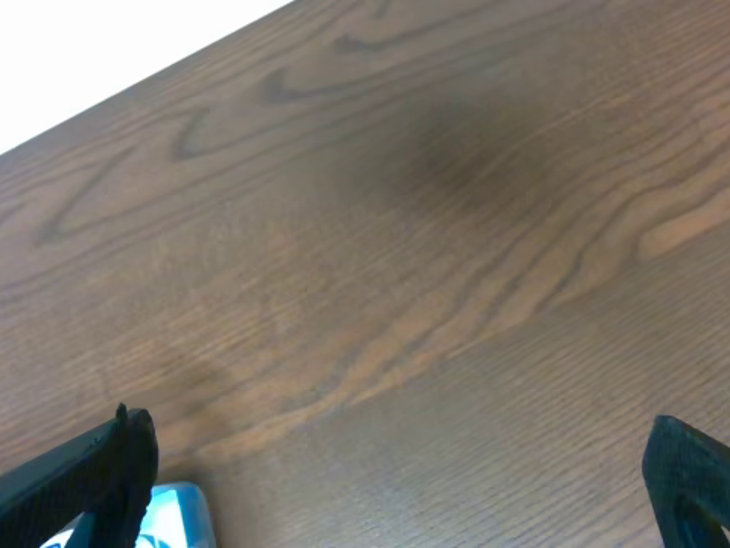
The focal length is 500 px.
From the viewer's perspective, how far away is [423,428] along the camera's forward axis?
32.6 cm

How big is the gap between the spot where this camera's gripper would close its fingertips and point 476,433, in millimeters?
242

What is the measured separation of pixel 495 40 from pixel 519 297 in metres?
0.215

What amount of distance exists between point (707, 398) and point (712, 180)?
14.9 cm

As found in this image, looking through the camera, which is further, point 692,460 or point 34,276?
point 34,276

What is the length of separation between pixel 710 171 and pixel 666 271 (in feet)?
0.266

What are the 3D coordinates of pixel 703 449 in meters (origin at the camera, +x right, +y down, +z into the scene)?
(0.054, 0.028, 0.075)

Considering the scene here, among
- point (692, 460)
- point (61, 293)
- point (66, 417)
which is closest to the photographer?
point (692, 460)

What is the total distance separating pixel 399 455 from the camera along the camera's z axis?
0.325 metres

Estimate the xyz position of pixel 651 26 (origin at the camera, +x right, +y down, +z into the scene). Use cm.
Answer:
(22.3, -19.3, 36.5)

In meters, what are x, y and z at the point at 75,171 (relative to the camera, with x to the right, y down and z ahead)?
(-0.257, -0.092, 0.456)

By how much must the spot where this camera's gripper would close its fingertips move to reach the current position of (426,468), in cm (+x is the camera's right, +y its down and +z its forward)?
(3.4, 9.2, 22.4)

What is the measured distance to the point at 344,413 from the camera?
1.120 feet

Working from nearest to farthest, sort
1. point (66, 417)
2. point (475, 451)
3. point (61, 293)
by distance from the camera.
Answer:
point (475, 451), point (66, 417), point (61, 293)

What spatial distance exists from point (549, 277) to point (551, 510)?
148mm

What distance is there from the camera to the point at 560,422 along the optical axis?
0.306 metres

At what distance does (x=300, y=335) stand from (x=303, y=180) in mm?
125

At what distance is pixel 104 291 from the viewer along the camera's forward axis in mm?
414

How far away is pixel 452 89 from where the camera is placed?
0.390 m

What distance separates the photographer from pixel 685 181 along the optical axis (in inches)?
12.88

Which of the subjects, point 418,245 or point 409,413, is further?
point 418,245

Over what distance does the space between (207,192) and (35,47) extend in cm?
16.3

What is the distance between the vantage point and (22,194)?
1.517ft

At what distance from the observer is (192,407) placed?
370mm

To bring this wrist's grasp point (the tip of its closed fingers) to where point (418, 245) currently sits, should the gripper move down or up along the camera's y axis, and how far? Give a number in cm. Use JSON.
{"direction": "up", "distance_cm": 5.5}

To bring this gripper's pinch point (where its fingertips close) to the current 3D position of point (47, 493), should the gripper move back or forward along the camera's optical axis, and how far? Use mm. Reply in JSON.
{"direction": "back", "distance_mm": 24}
